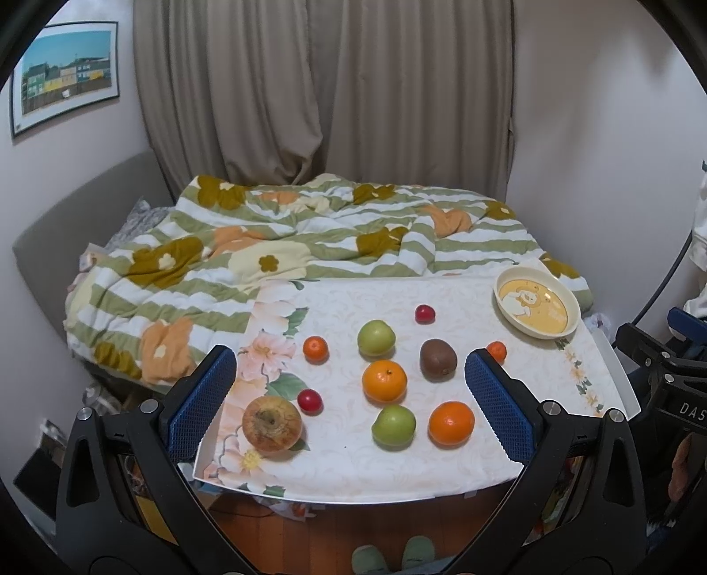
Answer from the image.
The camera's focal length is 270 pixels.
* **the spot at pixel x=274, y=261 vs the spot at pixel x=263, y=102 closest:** the spot at pixel x=274, y=261
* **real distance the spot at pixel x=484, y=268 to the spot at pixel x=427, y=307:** 46.6 centimeters
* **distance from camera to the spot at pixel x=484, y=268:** 79.6 centimeters
